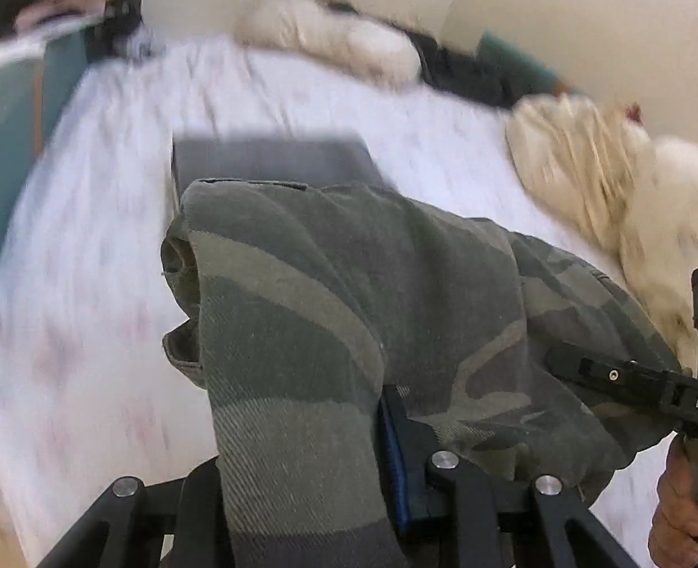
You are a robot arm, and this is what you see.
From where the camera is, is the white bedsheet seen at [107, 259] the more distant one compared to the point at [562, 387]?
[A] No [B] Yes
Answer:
[B] Yes
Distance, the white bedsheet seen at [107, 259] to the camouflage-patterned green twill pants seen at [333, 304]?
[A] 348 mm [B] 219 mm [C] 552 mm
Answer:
[A] 348 mm
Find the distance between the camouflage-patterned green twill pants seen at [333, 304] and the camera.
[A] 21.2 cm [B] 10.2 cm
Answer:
[B] 10.2 cm
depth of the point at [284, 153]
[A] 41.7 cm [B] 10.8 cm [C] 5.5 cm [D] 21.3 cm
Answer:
[A] 41.7 cm
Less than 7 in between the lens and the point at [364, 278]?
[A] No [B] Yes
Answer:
[B] Yes
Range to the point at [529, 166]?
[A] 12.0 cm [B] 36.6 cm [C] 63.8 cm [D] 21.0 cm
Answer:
[C] 63.8 cm
